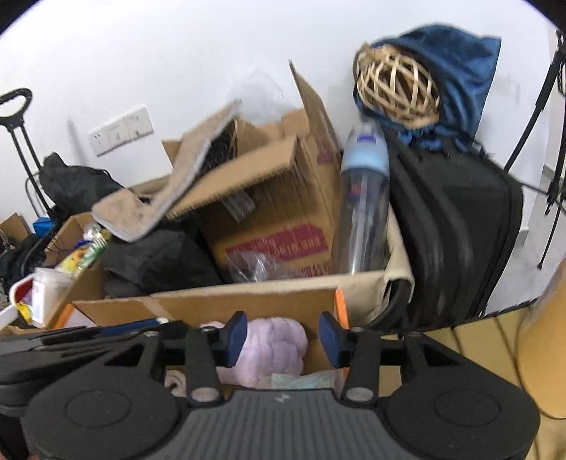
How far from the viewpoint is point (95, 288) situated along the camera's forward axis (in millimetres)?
337

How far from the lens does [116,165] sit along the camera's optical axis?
0.720 m

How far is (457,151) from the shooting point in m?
0.420

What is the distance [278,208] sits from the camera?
36.5 cm

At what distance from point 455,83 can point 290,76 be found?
1.307 feet

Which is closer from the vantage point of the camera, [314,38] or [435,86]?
[435,86]

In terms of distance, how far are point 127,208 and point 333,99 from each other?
21.78 inches

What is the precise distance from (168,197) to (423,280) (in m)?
0.328

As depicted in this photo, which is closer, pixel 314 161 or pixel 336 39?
pixel 314 161

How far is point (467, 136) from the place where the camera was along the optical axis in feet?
1.359

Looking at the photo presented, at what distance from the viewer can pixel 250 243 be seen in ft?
1.285

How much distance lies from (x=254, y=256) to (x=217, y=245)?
0.301 ft

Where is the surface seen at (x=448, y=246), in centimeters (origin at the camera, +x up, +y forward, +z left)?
(0.8, 20.9, -15.0)

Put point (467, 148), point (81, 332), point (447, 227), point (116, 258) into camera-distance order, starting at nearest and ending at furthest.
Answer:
point (81, 332) < point (447, 227) < point (116, 258) < point (467, 148)

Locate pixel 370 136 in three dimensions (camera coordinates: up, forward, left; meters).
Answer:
(0.168, 0.333, -0.122)

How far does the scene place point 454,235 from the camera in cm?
20.8

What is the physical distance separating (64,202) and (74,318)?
1.601ft

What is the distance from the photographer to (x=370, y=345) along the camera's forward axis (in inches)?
3.31

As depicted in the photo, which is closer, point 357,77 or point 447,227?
point 447,227

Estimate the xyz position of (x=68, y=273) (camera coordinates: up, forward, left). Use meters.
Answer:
(-0.027, 0.294, 0.323)

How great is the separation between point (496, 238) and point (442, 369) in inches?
18.55

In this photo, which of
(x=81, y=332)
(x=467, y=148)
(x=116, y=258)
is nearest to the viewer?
(x=81, y=332)

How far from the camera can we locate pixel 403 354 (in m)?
0.080
